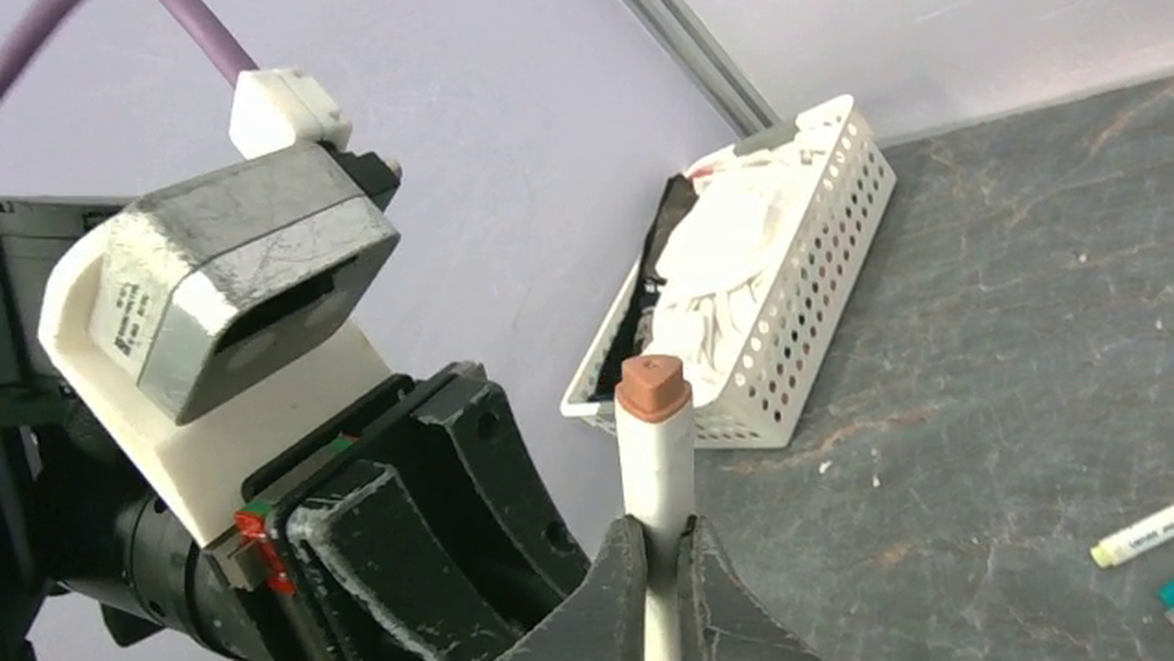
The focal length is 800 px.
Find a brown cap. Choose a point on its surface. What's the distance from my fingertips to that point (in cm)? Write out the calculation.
Where the fingertips would meet: at (666, 534), depth ~ 15.0 cm
Brown cap: at (654, 390), depth ~ 12.7 cm
Ahead = object depth - fingertip depth = 12.7 - 15.0 = -2.3 cm
Right of the fingertips ~ -0.2 cm
Down from the fingertips ~ -2.5 cm
Straight-line distance = sqrt(ahead**2 + right**2 + down**2) = sqrt((-2.3)**2 + (-0.2)**2 + (-2.5)**2) = 3.4 cm
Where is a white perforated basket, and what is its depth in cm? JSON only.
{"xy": [746, 418], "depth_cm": 55.2}
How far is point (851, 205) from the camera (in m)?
0.621
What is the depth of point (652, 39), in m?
0.737
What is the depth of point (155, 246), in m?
0.123
